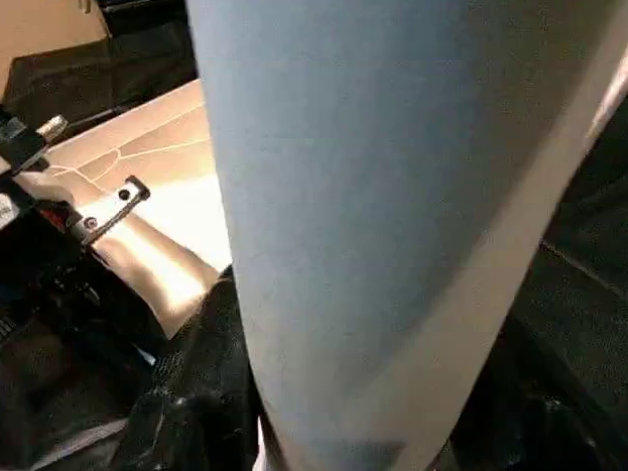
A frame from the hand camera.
The depth of the leg located at x=393, y=224 is 47 mm.
From the camera's viewpoint, the closer of the spot at pixel x=190, y=52 and the spot at pixel x=348, y=26 is the spot at pixel x=348, y=26.
Relative to the spot at pixel x=253, y=43, the spot at pixel x=526, y=462 is further back by 24 mm.
From the spot at pixel x=253, y=43 to the leg located at x=393, y=224 it is 25 mm.
In this image, the depth of the spot at pixel x=345, y=74 is roughly 40 mm.
The camera is separated from the spot at pixel x=412, y=177 by 44 mm.
In camera coordinates, the spot at pixel x=425, y=262 has a depth of 50 mm.
